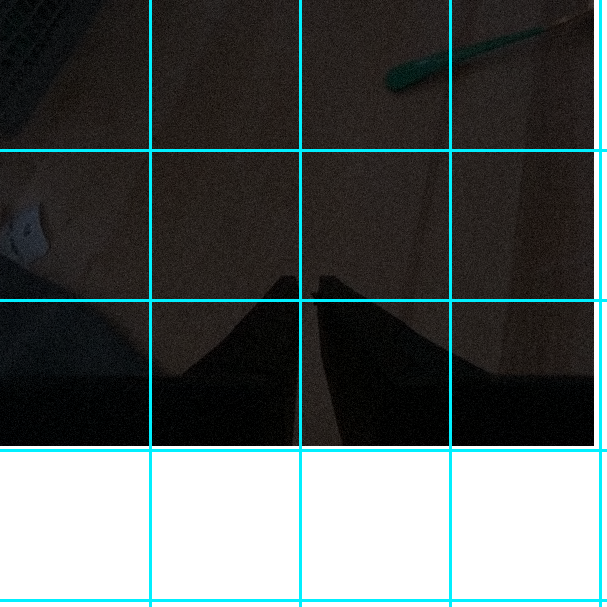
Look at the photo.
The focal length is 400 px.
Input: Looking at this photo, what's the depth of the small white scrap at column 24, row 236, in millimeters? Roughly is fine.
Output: Roughly 269 millimeters.
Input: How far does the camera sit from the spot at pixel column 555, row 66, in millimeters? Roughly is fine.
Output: Roughly 259 millimeters.
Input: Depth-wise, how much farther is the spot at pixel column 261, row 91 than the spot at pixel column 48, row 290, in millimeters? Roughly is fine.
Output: Roughly 58 millimeters.
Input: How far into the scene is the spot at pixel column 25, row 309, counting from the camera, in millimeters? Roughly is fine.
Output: Roughly 228 millimeters.
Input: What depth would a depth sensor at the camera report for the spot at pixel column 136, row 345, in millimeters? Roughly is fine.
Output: Roughly 226 millimeters.
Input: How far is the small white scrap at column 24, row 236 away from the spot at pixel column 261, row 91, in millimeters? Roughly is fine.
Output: Roughly 200 millimeters.
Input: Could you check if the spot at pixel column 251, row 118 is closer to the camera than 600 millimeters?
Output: Yep.
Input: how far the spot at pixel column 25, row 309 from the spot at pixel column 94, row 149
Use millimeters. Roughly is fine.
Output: Roughly 131 millimeters.
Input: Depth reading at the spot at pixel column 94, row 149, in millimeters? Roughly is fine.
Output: Roughly 300 millimeters.
